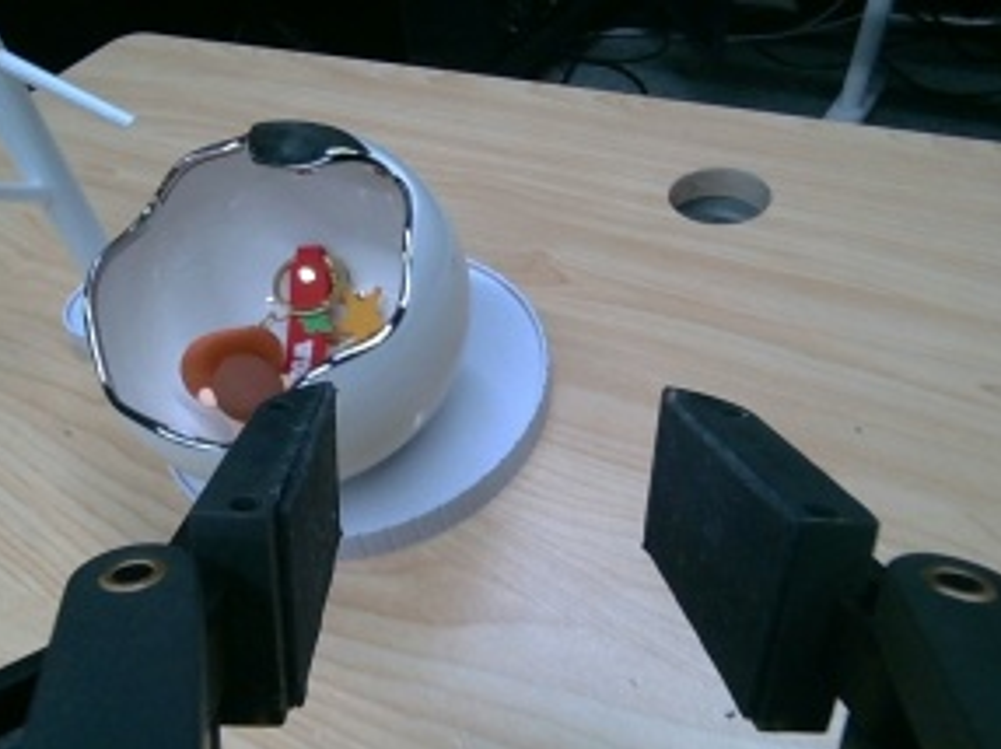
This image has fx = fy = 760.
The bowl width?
5 inches
